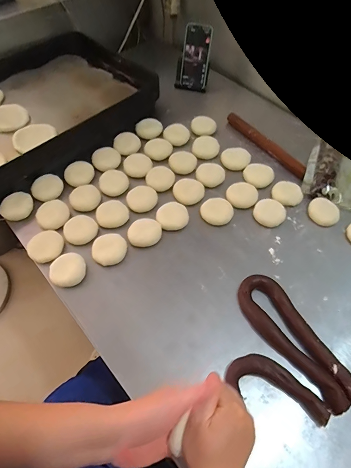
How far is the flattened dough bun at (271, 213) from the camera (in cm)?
67.3
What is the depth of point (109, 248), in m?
0.60
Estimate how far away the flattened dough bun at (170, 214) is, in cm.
66.3
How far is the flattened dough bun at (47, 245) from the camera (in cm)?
61.8
